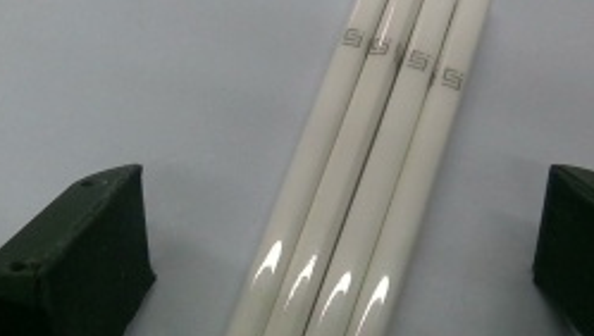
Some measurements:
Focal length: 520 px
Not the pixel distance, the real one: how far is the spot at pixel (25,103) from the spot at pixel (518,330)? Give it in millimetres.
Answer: approx. 118 mm
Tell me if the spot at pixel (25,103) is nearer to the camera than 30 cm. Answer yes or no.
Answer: yes
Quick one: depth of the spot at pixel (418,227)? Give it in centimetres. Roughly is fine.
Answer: approx. 10 cm
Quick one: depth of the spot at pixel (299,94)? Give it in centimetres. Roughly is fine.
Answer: approx. 12 cm
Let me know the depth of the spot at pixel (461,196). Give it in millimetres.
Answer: approx. 111 mm
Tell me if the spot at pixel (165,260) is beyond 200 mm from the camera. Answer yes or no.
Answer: no
